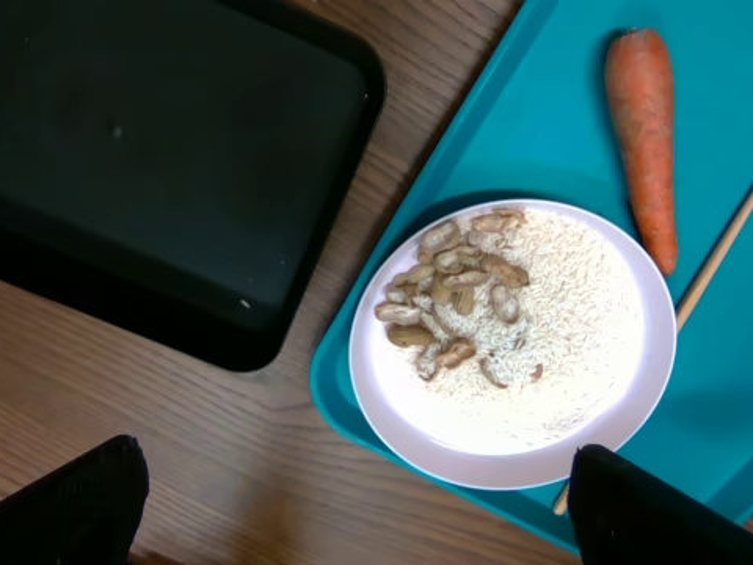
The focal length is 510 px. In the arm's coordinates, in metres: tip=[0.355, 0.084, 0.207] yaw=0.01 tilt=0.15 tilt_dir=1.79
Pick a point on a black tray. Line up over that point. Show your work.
Black tray: at (115, 157)
Spot straight below the gripper: (369, 231)
Offset right in the picture ≈ -0.144 m
Offset up in the picture ≈ 0.040 m
Picture right, in the arm's axes = (cos(yaw), sin(yaw)) = (cos(0.01), sin(0.01)) = (1.000, 0.010)
Picture up, in the arm's axes = (-sin(yaw), cos(yaw)) = (-0.010, 1.000)
Move = offset right · picture right + offset up · picture up = -0.144 · (1.000, 0.010) + 0.040 · (-0.010, 1.000) = (-0.144, 0.039) m
Target = tip + move = (0.355, 0.084) + (-0.144, 0.039) = (0.211, 0.123) m
Distance to move = √((-0.144)² + 0.039²) = 0.149 m
Lined up already (within 0.02 m)? 0.149 ≥ 0.02, so no
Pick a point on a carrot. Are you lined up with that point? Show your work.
Carrot: at (637, 68)
Spot straight below the gripper: (369, 231)
Offset right in the picture ≈ 0.125 m
Offset up in the picture ≈ 0.087 m
Picture right, in the arm's axes = (cos(yaw), sin(yaw)) = (cos(0.01), sin(0.01)) = (1.000, 0.010)
Picture up, in the arm's axes = (-sin(yaw), cos(yaw)) = (-0.010, 1.000)
Move = offset right · picture right + offset up · picture up = 0.125 · (1.000, 0.010) + 0.087 · (-0.010, 1.000) = (0.124, 0.088) m
Target = tip + move = (0.355, 0.084) + (0.124, 0.088) = (0.479, 0.172) m
Distance to move = √(0.124² + 0.088²) = 0.152 m
Lined up (within 0.02 m)? 0.152 ≥ 0.02, so no
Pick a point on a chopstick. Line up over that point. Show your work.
Chopstick: at (711, 266)
Spot straight below the gripper: (369, 231)
Offset right in the picture ≈ 0.197 m
Offset up in the picture ≈ -0.015 m
Picture right, in the arm's axes = (cos(yaw), sin(yaw)) = (cos(0.01), sin(0.01)) = (1.000, 0.010)
Picture up, in the arm's axes = (-sin(yaw), cos(yaw)) = (-0.010, 1.000)
Move = offset right · picture right + offset up · picture up = 0.197 · (1.000, 0.010) + (-0.015) · (-0.010, 1.000) = (0.197, -0.013) m
Target = tip + move = (0.355, 0.084) + (0.197, -0.013) = (0.552, 0.071) m
Distance to move = √(0.197² + (-0.013)²) = 0.197 m
Lined up already (within 0.02 m)? 0.197 ≥ 0.02, so no
